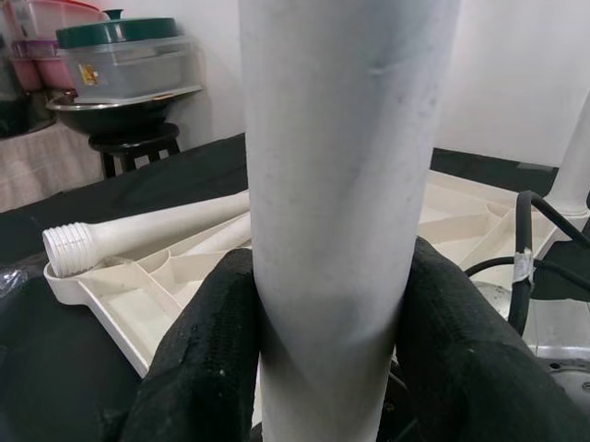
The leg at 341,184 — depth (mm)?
56
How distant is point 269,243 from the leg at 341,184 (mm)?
17
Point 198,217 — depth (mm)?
428
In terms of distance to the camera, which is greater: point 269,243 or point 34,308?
point 34,308
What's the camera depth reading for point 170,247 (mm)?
386
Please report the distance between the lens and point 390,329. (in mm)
74
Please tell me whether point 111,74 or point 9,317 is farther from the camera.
point 111,74
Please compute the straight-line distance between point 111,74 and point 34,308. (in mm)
748
